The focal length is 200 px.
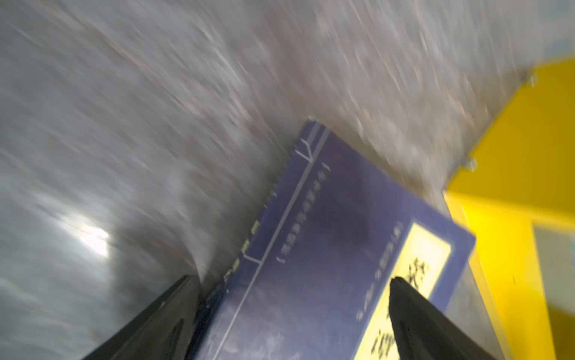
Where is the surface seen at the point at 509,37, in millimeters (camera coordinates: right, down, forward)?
(215, -126, 197)

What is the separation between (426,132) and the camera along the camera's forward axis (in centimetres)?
15.8

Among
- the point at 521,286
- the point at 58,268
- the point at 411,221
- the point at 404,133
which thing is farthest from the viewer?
the point at 521,286

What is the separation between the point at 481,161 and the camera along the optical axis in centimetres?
17.7

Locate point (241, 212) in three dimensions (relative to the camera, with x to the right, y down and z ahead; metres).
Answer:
(-0.026, 0.018, 0.103)

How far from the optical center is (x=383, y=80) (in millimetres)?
134

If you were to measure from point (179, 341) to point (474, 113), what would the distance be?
263 millimetres

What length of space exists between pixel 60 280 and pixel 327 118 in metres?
0.136

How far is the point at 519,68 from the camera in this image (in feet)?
0.697

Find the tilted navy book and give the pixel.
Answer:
(342, 218)

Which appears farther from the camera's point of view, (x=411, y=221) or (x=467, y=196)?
(x=467, y=196)

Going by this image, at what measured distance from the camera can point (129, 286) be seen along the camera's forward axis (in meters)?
0.086

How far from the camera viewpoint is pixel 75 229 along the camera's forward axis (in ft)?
0.251

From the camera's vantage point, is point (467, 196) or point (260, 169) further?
point (467, 196)

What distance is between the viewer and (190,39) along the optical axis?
8.6 centimetres

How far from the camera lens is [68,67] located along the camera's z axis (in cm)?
7.1

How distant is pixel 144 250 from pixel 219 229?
1.23 inches

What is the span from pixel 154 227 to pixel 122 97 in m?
0.051
